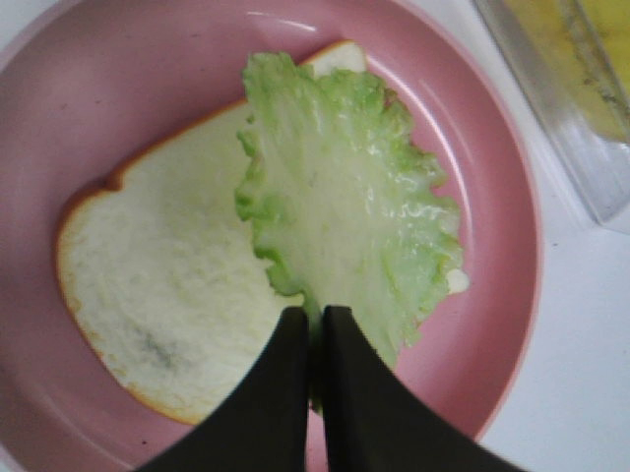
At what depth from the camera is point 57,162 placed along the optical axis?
16.0 cm

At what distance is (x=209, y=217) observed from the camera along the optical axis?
15.4 cm

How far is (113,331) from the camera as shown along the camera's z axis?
0.151 m

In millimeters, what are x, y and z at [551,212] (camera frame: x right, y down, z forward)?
(113, -1, 232)

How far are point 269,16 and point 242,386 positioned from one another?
0.443 ft

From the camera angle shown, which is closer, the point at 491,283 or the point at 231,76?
the point at 231,76

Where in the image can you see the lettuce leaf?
(345,216)

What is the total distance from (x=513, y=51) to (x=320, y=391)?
0.580ft

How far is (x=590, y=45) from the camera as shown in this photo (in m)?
0.174

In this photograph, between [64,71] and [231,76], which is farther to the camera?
[231,76]

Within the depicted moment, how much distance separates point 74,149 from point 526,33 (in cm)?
18.0

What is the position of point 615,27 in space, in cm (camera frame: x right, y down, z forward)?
(10.1, -6.3, 16.3)

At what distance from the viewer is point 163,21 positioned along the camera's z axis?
0.529ft

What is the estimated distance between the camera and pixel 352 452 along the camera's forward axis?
0.063 meters

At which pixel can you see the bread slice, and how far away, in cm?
(167, 285), 15.2 cm

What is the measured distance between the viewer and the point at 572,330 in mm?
240

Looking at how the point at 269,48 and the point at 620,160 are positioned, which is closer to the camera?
the point at 269,48

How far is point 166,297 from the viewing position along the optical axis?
0.498 feet

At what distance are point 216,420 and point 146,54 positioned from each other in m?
0.131
